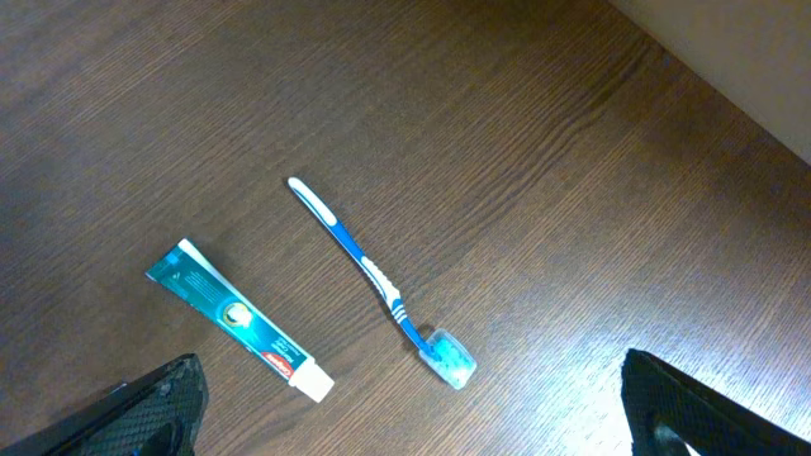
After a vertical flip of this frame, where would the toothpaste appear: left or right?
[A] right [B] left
B
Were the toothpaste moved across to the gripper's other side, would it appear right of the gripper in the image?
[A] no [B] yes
B
